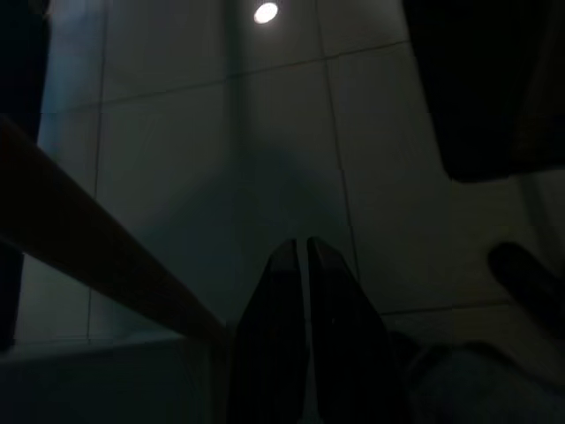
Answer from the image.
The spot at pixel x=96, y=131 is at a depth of 85 centimetres.
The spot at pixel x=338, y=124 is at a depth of 74 centimetres.
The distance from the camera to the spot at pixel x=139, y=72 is 87 centimetres.
